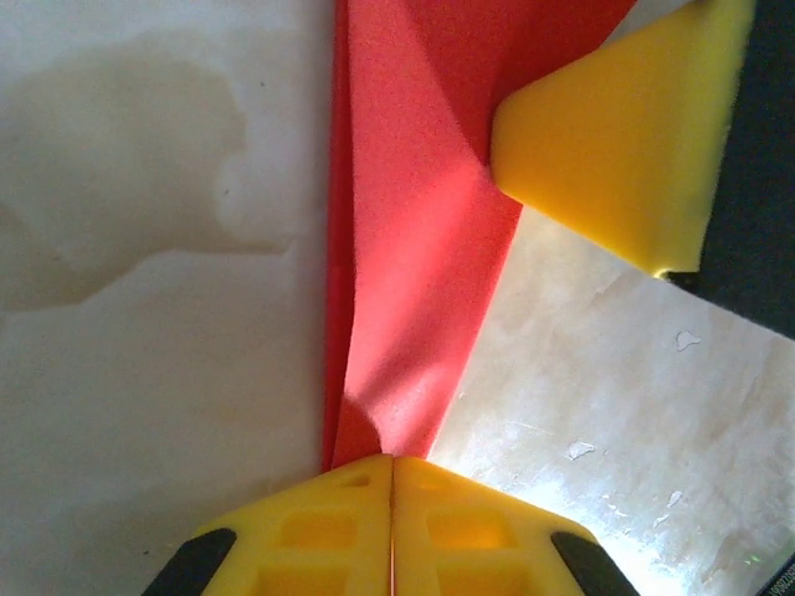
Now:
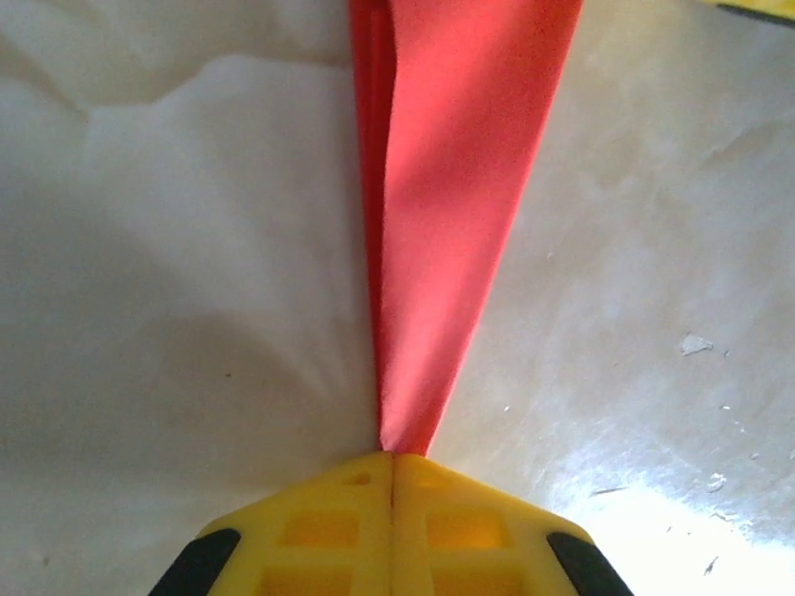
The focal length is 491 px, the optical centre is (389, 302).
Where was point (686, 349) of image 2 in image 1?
[573, 454]
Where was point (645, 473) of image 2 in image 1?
hidden
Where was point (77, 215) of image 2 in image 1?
out of view
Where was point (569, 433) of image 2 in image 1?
hidden
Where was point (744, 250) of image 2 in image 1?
[619, 367]
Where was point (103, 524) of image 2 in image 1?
out of view
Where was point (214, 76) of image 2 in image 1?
[147, 271]
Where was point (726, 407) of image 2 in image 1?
[604, 496]
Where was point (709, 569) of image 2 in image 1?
out of view
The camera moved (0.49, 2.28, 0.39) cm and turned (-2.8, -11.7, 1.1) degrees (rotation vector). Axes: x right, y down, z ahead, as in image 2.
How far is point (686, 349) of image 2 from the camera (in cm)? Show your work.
Same point in image 1: (573, 454)
Lens distortion: small
Corrected for the turn = (573, 454) rotated by (2.8, 11.7, -1.1) degrees = (698, 438)
Parallax in y = 438 - 349 = 89 px
Pixels from centre = 438 - 302 = 136 px
Depth = (focal length * move down - pixels from centre * move ahead) / parallax = (491 * 2.28 - 136 * 0.39) / 89 = (1119.48 - 53.04) / 89 = 1066.44 / 89 = 12.0 cm
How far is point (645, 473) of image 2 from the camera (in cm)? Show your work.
Same point in image 1: hidden, so can't triangulate
Estimated depth ≈ 12.9 cm
